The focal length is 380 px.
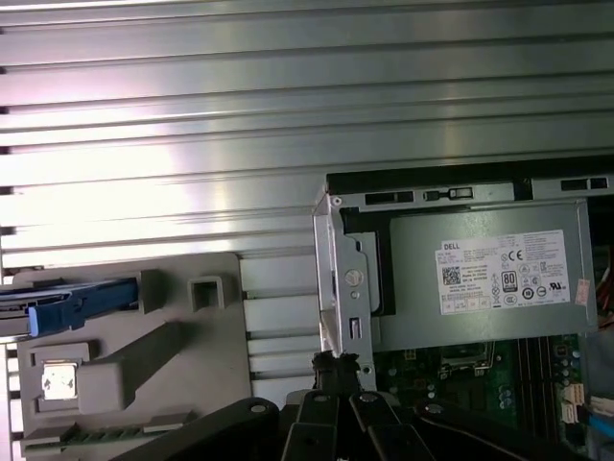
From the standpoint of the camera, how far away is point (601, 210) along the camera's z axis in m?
0.23

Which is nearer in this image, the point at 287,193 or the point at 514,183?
the point at 514,183

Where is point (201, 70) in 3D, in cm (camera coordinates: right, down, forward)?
(-10.5, -16.4, 37.6)

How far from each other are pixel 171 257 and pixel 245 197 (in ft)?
0.30

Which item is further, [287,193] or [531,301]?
[287,193]

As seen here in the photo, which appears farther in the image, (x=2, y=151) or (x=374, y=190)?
(x=2, y=151)

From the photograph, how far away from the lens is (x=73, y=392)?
346mm

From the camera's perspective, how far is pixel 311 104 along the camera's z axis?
0.38m

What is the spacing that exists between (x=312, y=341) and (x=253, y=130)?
21.6cm

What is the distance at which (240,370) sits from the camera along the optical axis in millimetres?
365

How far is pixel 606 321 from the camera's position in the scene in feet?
1.15

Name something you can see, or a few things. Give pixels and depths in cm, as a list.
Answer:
- grey holder (181, 370): 36.3 cm

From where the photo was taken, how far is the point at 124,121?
374 mm

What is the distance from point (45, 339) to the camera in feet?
1.17

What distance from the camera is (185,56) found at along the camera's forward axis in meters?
0.38

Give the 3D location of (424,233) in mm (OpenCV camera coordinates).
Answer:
(68, -1, 218)

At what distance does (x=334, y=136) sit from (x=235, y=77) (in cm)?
11.5

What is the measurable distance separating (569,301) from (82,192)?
41.2 centimetres
